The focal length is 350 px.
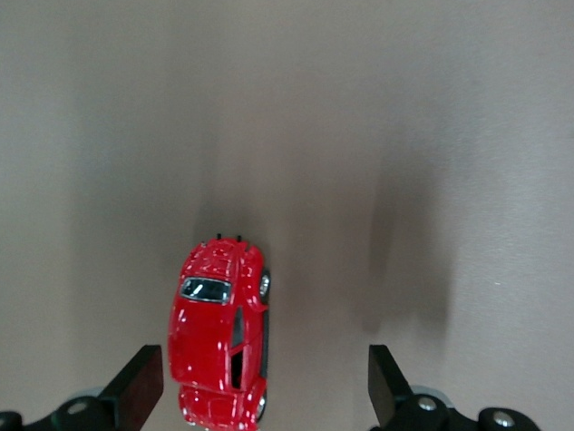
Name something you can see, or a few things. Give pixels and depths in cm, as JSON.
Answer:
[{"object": "red beetle toy", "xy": [218, 337], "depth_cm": 14.6}]

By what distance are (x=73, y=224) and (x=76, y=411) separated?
0.147 meters

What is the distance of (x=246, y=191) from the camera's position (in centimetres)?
17.6

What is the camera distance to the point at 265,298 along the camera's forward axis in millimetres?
173

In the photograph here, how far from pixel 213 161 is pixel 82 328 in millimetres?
149

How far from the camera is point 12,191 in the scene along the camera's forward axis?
0.760ft

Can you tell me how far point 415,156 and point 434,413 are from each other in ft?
0.311

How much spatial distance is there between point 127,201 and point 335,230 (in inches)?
4.80

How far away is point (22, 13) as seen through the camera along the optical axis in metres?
0.206

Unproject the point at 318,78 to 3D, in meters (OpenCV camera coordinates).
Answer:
(0.014, -0.060, 0.155)

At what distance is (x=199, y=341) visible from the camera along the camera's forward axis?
0.484 feet

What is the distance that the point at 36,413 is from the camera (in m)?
0.255

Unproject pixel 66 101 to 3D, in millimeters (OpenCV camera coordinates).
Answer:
(-130, -67, 206)

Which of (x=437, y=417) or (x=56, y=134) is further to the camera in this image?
(x=56, y=134)

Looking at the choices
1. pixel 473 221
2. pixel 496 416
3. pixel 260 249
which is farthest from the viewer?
pixel 260 249

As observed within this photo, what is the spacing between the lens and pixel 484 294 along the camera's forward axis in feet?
0.476

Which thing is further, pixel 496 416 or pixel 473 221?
pixel 473 221

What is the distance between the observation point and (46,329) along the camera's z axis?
24.0 cm
